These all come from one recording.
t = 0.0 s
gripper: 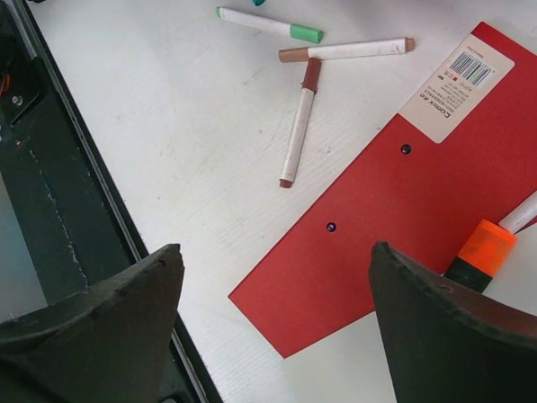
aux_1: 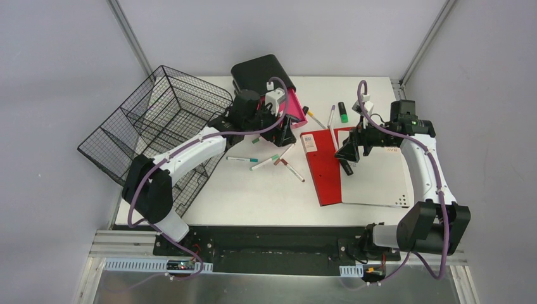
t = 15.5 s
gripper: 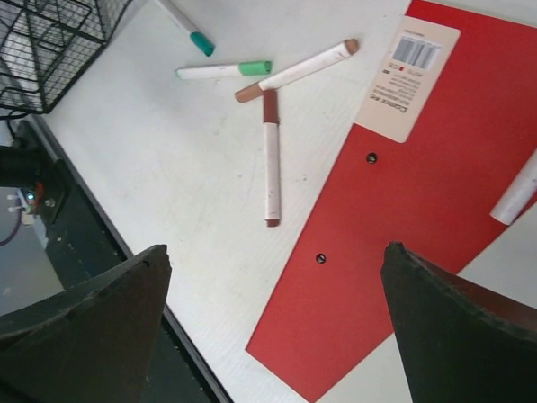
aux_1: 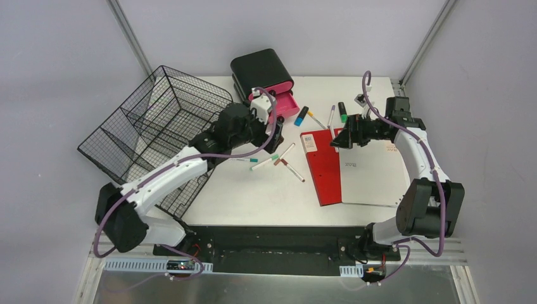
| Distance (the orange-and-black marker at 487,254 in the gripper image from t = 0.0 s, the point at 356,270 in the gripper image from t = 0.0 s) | 95mm |
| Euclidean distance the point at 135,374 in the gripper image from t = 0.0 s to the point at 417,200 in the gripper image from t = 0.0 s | 251mm |
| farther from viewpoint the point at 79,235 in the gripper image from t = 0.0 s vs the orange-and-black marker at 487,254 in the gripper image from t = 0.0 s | the point at 79,235 in the gripper image from t = 0.0 s |
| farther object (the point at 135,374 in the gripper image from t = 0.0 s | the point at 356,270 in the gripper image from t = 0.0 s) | the point at 356,270 in the gripper image from t = 0.0 s |
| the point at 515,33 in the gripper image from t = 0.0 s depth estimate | 300mm |
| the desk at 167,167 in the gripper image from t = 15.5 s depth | 437mm |
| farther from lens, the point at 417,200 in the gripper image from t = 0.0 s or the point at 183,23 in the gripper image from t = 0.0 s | the point at 183,23 in the gripper image from t = 0.0 s |
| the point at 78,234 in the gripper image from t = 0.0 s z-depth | 456mm |
